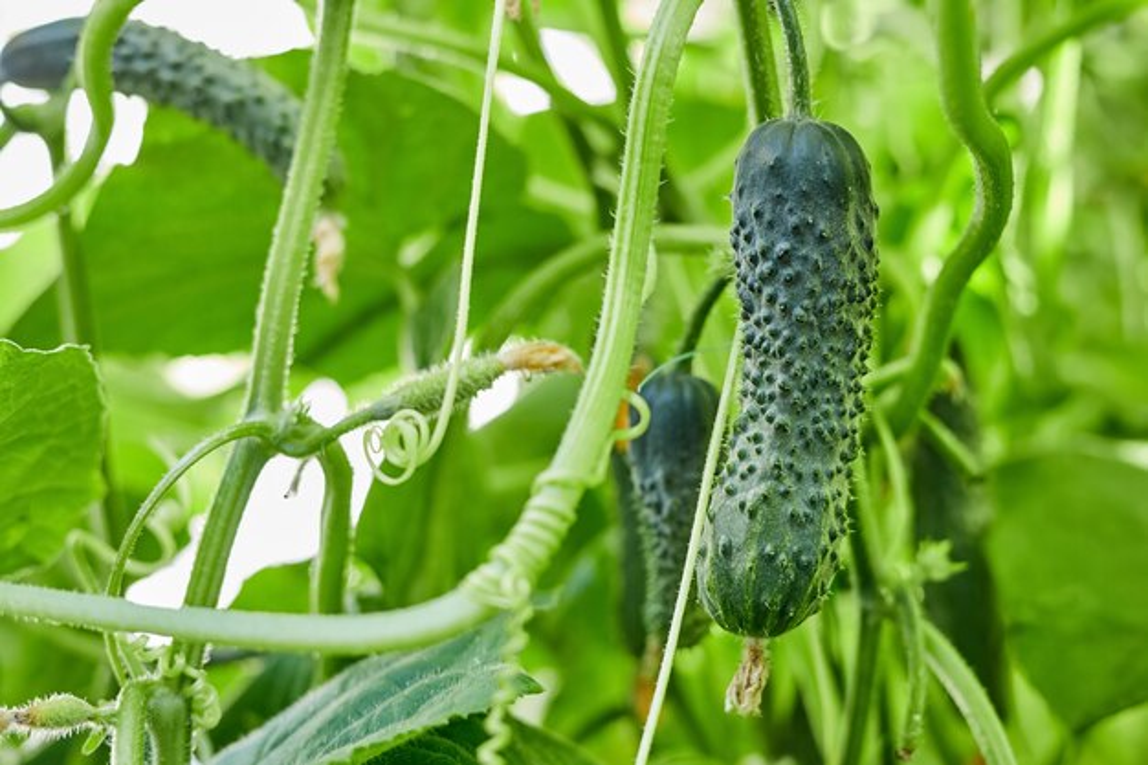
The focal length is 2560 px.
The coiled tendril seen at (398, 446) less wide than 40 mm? Yes
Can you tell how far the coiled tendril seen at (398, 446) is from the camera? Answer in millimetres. 561 mm
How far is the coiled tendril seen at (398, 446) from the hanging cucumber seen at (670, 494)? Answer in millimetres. 77 mm
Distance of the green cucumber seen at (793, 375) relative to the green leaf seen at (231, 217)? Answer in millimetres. 349 mm
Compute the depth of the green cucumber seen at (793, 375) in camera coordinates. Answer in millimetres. 529 mm
